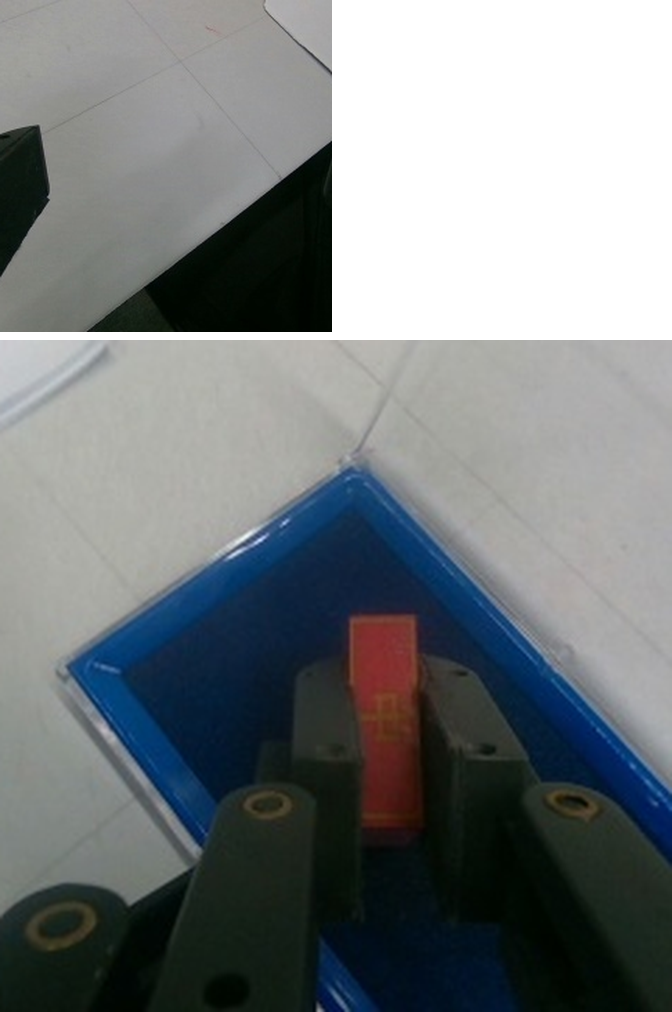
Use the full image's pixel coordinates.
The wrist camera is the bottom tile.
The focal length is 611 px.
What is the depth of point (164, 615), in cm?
13.2
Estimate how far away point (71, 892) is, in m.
0.062
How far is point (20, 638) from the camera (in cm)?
14.7
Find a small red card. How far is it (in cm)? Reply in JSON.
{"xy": [385, 725], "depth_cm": 9.5}
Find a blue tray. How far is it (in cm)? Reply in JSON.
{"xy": [155, 719], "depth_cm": 12.7}
